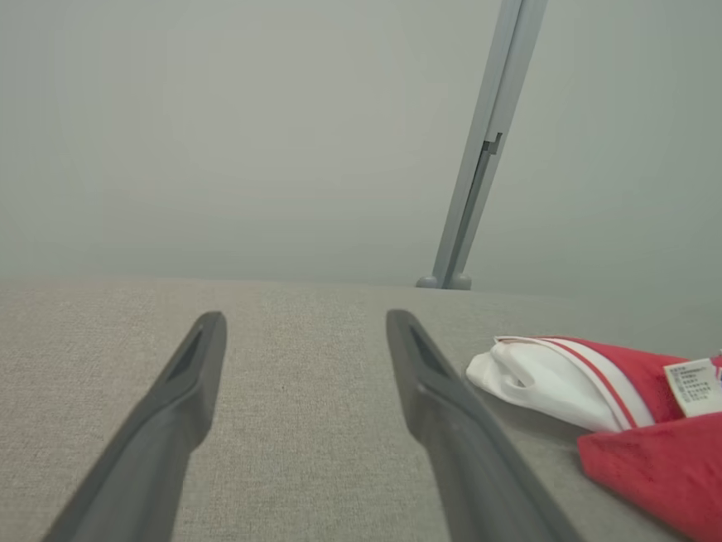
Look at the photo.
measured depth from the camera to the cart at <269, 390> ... can't see any cart
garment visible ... yes
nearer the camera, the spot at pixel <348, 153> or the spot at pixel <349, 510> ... the spot at pixel <349, 510>
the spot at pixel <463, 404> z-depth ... 8 cm
